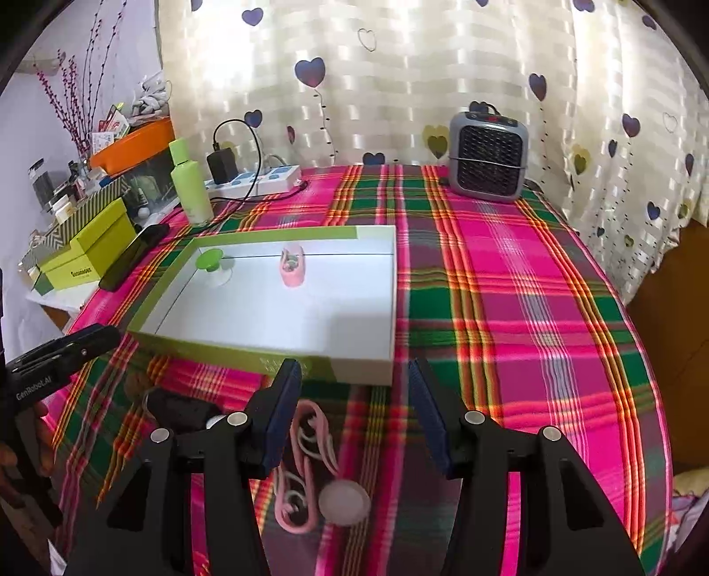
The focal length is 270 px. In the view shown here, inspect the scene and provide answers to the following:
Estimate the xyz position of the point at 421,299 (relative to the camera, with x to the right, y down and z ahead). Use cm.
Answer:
(5.9, 0.2, 23.1)

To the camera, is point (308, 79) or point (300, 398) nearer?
point (300, 398)

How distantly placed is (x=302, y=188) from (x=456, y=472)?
45.6 cm

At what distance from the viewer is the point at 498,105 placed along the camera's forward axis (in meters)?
0.376

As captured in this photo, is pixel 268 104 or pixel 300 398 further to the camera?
pixel 268 104

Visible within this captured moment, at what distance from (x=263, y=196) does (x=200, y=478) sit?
42.8 centimetres

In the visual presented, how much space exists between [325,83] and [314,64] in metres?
0.046

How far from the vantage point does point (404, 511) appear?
0.386 feet

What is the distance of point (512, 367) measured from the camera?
0.564ft

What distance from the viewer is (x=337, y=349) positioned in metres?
0.203

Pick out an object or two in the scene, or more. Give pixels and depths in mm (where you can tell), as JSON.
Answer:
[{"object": "pale round disc", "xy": [344, 503], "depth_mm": 113}, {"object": "pink cable", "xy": [305, 465]}, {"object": "grey heater", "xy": [488, 154], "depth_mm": 305}, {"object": "plaid-covered table", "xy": [509, 274], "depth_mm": 240}]

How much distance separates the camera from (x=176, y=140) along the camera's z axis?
0.967 feet

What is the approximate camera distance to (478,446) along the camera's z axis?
0.203 feet

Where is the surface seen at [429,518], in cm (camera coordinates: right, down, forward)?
(4.3, 12.5, 11.2)

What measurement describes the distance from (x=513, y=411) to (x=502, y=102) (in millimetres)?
543

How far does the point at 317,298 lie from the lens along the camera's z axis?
243mm

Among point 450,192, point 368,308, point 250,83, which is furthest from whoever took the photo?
point 250,83

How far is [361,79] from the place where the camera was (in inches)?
15.28
